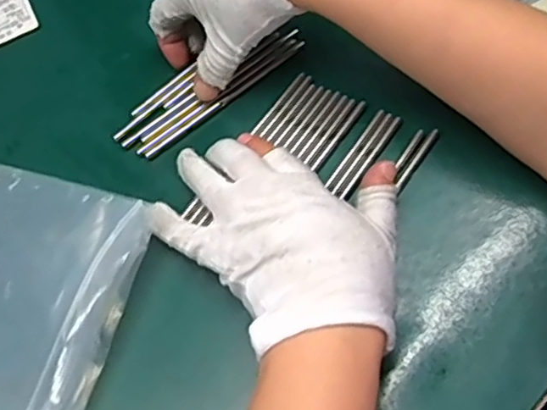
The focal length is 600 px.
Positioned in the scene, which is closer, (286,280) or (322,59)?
(286,280)

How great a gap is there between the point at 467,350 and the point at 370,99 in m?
0.165

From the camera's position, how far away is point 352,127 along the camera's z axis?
1.278 ft

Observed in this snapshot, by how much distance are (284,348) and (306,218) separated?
67 millimetres

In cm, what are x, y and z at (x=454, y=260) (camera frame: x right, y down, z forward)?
(10.4, 3.0, 34.6)

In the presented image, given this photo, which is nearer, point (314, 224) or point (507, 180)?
point (314, 224)

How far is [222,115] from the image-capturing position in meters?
0.408

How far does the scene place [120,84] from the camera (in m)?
0.432

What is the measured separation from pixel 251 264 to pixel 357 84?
0.153 meters

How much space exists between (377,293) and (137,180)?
0.175 m

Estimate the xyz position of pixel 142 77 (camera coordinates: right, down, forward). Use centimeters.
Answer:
(-9.5, -9.3, 43.2)

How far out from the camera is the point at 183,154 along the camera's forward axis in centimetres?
38.7

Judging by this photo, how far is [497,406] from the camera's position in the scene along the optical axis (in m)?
0.312

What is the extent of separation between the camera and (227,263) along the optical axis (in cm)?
33.2

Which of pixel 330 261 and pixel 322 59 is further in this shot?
pixel 322 59

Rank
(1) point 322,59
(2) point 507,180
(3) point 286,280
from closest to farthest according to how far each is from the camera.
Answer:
1. (3) point 286,280
2. (2) point 507,180
3. (1) point 322,59

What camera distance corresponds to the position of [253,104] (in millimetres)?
413

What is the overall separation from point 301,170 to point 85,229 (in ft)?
0.421

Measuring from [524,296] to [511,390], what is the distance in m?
0.049

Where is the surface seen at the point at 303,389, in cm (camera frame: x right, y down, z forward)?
(1.4, 7.8, 27.5)

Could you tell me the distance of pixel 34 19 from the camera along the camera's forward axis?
46.4cm

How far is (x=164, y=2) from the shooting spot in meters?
0.384

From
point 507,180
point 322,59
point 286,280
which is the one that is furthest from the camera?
point 322,59
